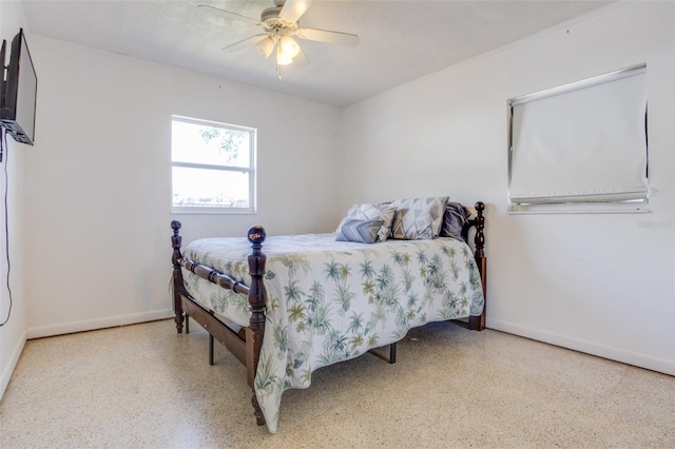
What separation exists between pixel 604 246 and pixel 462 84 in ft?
5.99

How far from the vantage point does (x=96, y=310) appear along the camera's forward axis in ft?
9.65

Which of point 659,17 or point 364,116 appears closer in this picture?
point 659,17

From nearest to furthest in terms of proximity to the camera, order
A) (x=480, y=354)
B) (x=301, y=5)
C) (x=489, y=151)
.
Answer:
(x=301, y=5) < (x=480, y=354) < (x=489, y=151)

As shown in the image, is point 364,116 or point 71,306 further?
point 364,116

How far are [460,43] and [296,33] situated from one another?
1463mm

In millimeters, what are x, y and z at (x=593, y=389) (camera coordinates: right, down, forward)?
(1460, 942, 1917)

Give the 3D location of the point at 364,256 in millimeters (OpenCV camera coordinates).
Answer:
(164, 196, 2051)

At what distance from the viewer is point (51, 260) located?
2.76 m

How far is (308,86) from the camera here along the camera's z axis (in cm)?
379

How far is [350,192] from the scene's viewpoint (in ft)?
14.5

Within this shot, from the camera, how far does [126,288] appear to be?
308 centimetres

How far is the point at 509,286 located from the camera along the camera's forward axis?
2863 mm

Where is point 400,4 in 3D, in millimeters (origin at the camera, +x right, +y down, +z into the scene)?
(425, -1490, 2275)

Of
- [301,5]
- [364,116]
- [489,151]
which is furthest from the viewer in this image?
[364,116]

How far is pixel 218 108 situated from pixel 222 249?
2.02m

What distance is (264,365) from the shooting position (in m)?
1.52

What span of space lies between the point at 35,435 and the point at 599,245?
340 cm

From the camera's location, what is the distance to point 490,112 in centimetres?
297

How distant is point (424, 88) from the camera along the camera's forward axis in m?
3.50

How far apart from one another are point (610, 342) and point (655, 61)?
1.87 meters

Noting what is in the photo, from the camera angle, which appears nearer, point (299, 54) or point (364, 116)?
point (299, 54)

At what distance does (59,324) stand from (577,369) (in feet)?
12.8
